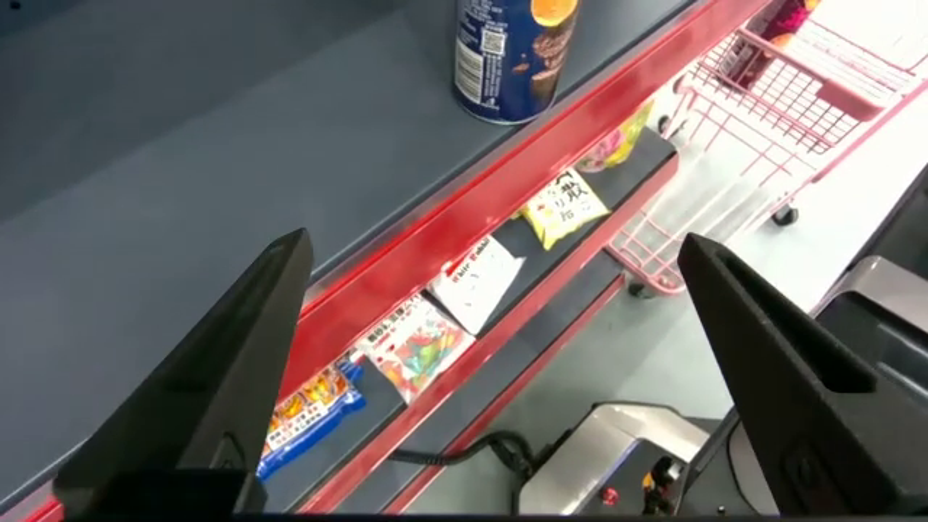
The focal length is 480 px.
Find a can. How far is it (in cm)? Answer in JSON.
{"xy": [514, 31], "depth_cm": 23.9}
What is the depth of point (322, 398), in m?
0.570
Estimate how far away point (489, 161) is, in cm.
27.3
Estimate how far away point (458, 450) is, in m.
0.982
